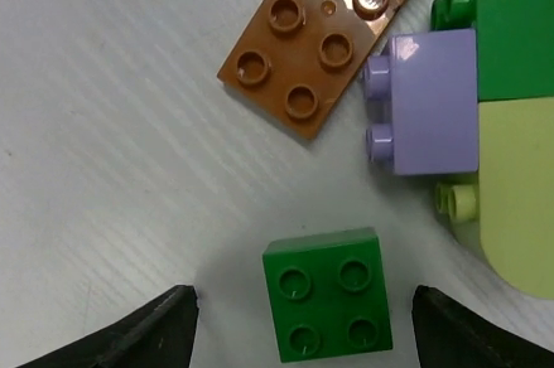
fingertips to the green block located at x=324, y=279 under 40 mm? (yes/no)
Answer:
Yes
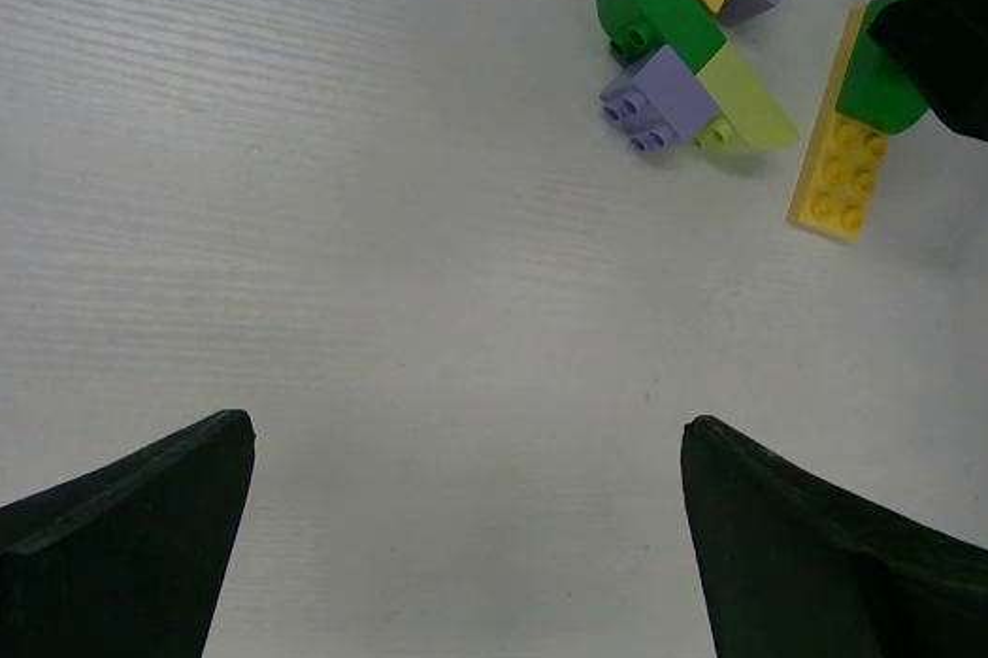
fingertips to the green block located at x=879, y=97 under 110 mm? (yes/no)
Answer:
No
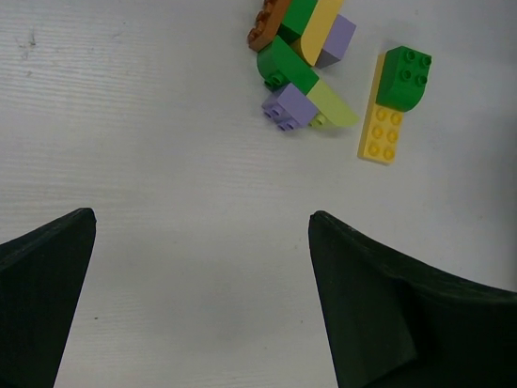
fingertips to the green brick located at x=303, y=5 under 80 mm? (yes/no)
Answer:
No
